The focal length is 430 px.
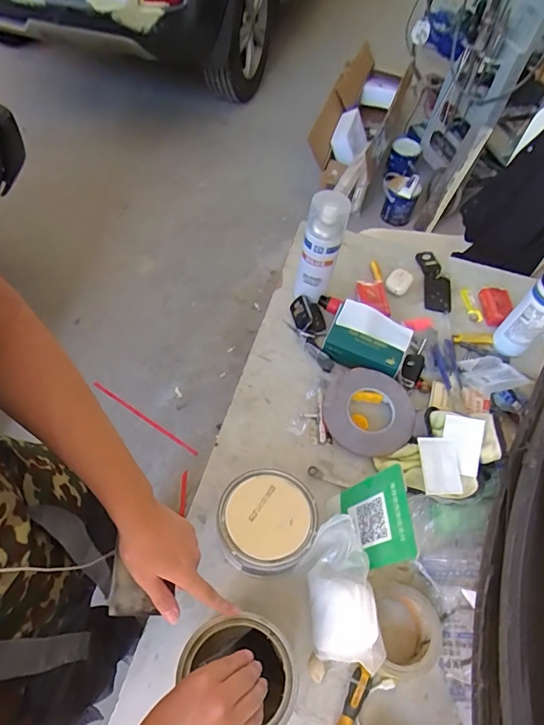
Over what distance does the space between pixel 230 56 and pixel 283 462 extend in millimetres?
2412

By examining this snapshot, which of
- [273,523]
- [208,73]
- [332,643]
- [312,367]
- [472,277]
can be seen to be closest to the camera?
[332,643]

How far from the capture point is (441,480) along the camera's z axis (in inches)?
24.33

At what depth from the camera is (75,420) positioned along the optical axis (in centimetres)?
41.8

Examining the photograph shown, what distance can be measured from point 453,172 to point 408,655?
1964mm

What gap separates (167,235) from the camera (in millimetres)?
1961

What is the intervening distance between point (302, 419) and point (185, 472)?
2.574 feet

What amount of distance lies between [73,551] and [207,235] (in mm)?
1754

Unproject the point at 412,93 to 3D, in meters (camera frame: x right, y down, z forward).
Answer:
(0.714, -1.333, 2.461)

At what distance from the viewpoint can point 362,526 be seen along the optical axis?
543mm

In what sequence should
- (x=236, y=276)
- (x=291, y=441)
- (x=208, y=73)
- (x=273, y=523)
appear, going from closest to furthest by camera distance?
1. (x=273, y=523)
2. (x=291, y=441)
3. (x=236, y=276)
4. (x=208, y=73)

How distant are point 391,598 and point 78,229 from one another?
6.048 feet

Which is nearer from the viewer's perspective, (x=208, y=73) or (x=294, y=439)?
(x=294, y=439)

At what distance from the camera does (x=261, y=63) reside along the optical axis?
246.9 cm

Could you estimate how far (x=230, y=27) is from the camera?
2.307 metres

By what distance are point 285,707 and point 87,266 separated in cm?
172.5

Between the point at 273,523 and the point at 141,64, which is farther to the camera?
the point at 141,64

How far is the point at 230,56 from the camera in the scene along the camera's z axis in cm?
240.2

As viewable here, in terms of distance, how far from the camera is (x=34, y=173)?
193.5cm

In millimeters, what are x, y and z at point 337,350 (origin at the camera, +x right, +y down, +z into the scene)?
(112, -14, 755)

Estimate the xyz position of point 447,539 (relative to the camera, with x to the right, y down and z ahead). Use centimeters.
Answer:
(24.1, 24.5, 56.6)

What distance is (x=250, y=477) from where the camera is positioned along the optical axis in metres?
0.567

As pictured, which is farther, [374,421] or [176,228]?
[176,228]
